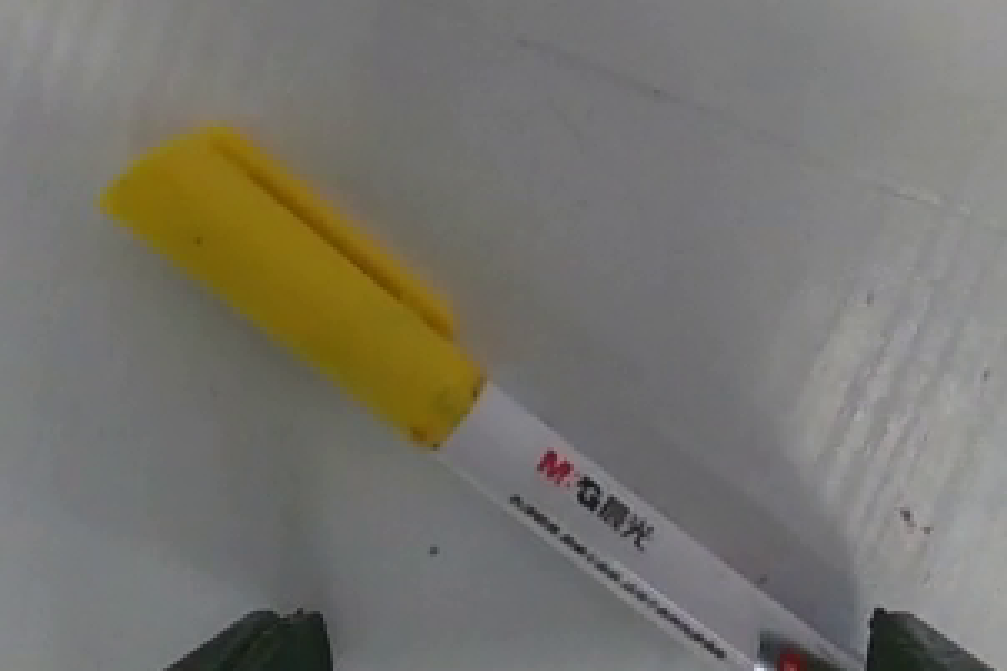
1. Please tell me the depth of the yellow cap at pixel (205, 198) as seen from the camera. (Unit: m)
Depth: 0.130 m.
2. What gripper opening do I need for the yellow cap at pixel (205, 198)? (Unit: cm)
About 1.4 cm across.
